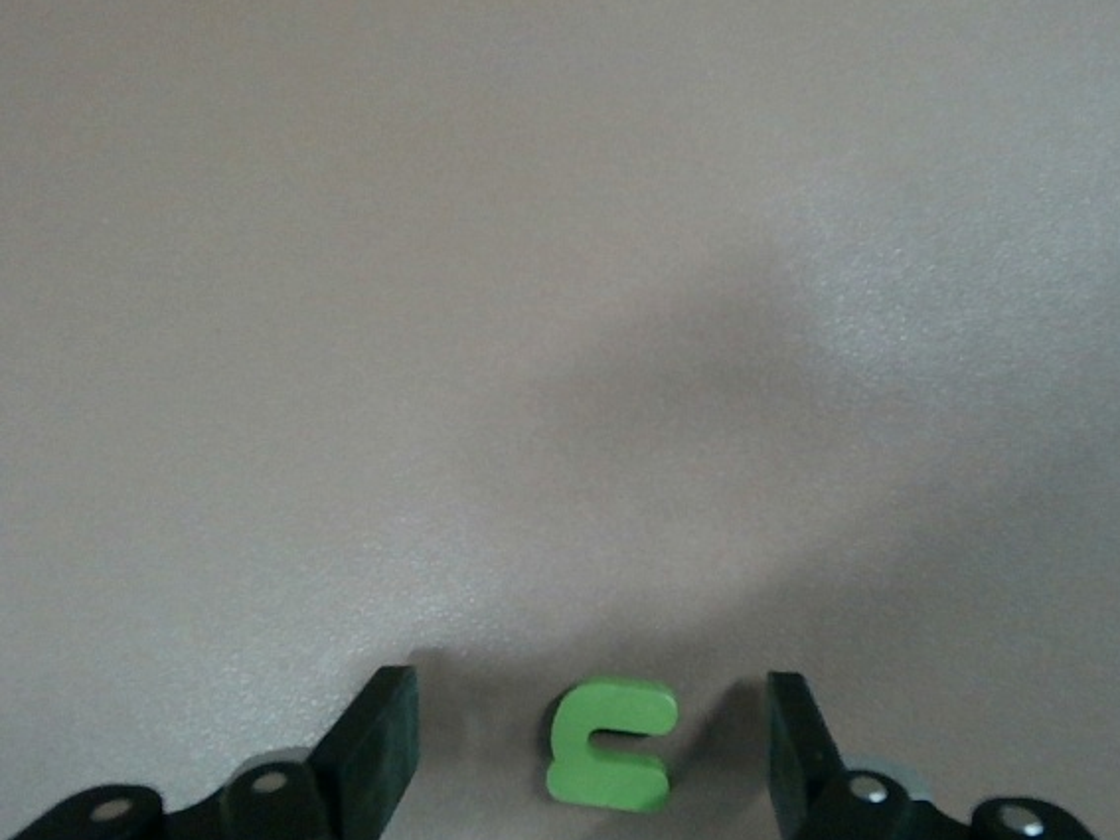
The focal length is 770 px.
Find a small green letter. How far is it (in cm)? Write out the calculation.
Pixel: (585, 773)
Endpoints: (604, 808), (619, 678)
Size in pixels = √((619 - 604)² + (808 - 678)²) = 131 px
Physical size ≈ 2.5 cm
Depth = focal length · physical size / size in pixels = 770 · 2.5 / 131 = 14.7 cm
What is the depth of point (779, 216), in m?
0.173
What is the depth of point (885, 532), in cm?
16.4
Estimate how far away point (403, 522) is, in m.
0.163
